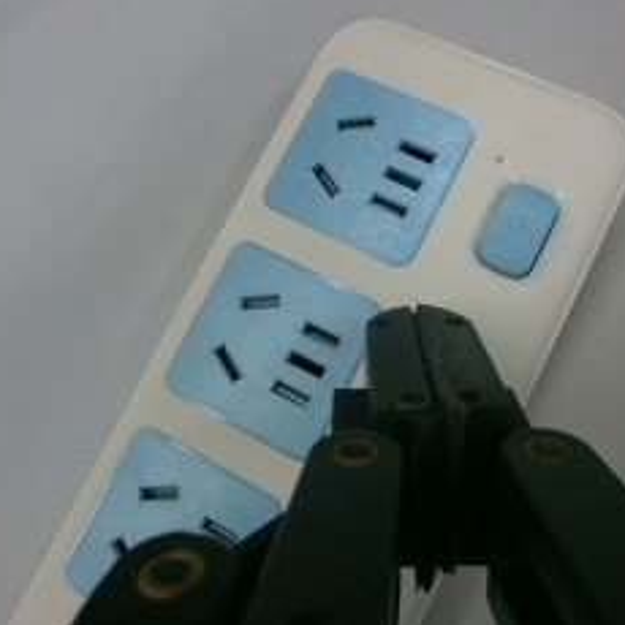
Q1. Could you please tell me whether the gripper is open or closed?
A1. It looks closed.

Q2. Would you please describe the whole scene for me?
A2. A white power strip with light blue socket panels and a blue button lies diagonally on a plain, pale grey surface. A dark robotic gripper reaches in from the bottom of the view, covering part of the strip.

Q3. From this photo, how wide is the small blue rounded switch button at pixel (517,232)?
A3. About 12 mm, judging by the image.

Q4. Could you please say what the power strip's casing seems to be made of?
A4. The casing seems to be made of smooth, hard plastic.

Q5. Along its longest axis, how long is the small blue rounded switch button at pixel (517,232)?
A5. Looks like 18 mm.

